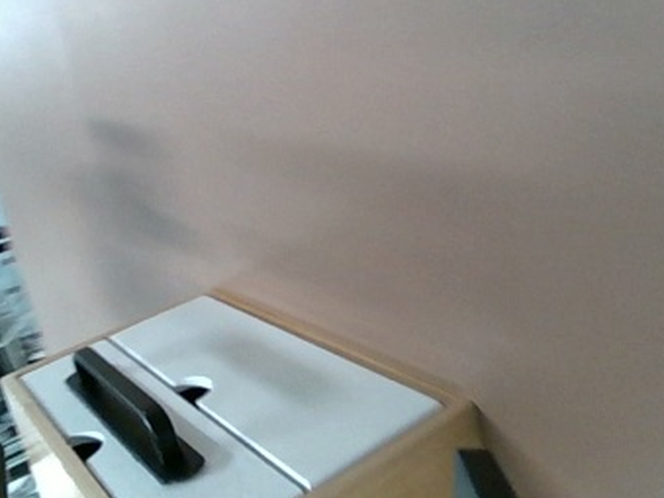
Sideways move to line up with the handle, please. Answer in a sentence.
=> The side offset from the fingertips to the handle works out to 3.8 inches left.
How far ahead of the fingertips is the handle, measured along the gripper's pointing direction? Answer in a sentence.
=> Ignoring sideways offset, the handle is ahead of the fingertips along the gripper's pointing direction by 12.7 inches.
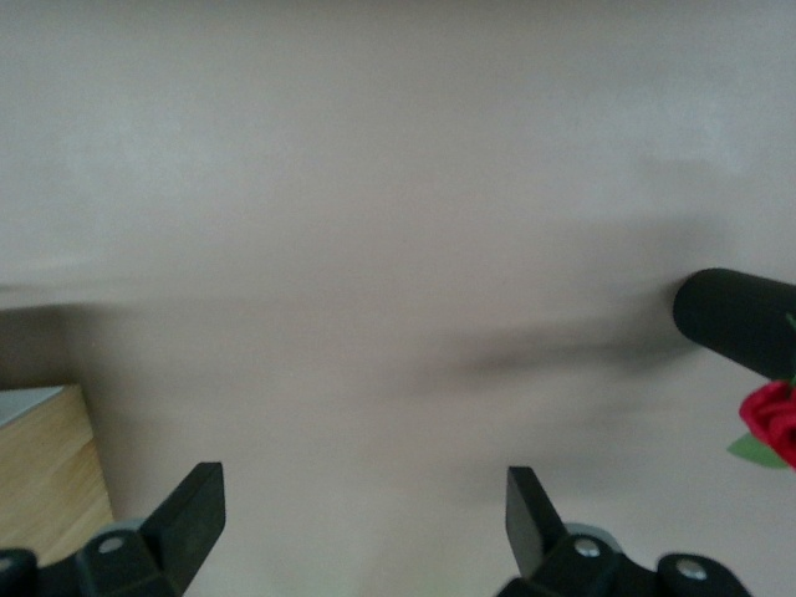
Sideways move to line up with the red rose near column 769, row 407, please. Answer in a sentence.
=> The side offset from the fingertips to the red rose near column 769, row 407 works out to 8.4 inches right.
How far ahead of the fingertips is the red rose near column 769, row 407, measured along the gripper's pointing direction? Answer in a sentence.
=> Ignoring sideways offset, the red rose near column 769, row 407 is ahead of the fingertips along the gripper's pointing direction by 3.8 inches.
